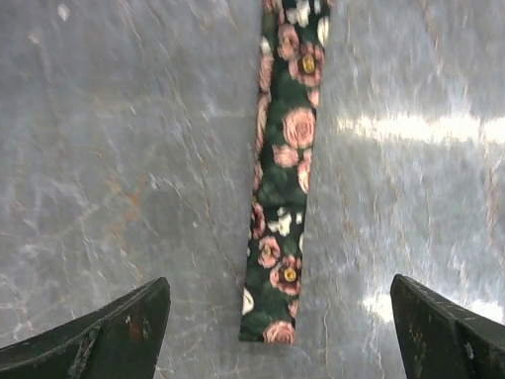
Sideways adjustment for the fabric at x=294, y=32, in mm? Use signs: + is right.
+8
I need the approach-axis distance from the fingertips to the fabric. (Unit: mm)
168
